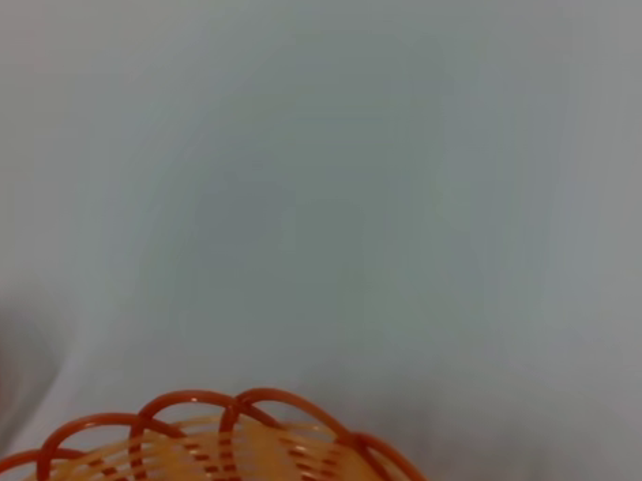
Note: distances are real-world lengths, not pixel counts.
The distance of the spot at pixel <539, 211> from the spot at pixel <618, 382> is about 0.060 metres.
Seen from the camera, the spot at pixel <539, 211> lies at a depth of 0.268 metres.
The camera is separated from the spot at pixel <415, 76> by 0.310 metres.
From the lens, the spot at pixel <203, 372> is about 0.283 metres away.
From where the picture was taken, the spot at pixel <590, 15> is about 0.295 metres away.
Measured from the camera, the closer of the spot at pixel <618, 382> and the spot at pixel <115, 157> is the spot at pixel <618, 382>.
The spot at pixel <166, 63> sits 0.358 metres from the camera.
